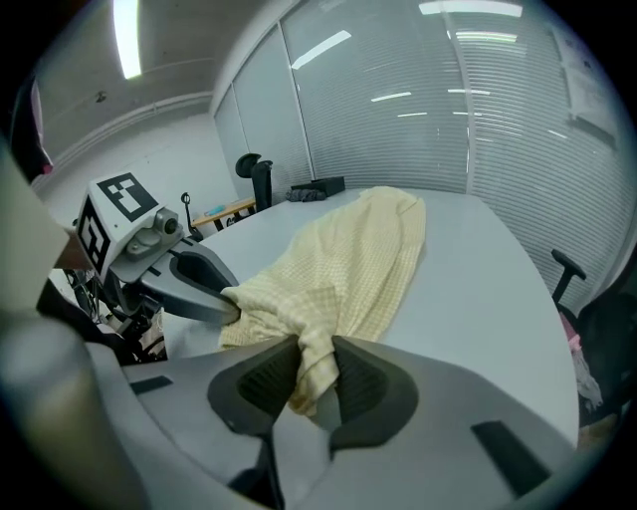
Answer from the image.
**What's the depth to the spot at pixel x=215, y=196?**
Roughly 91.6 in

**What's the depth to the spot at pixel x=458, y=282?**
Roughly 6.2 in

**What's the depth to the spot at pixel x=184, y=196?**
Roughly 68.8 in

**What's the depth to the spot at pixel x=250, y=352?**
Roughly 2.9 in

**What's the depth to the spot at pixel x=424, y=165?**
Roughly 24.0 in

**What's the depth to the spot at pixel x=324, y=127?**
Roughly 33.7 in

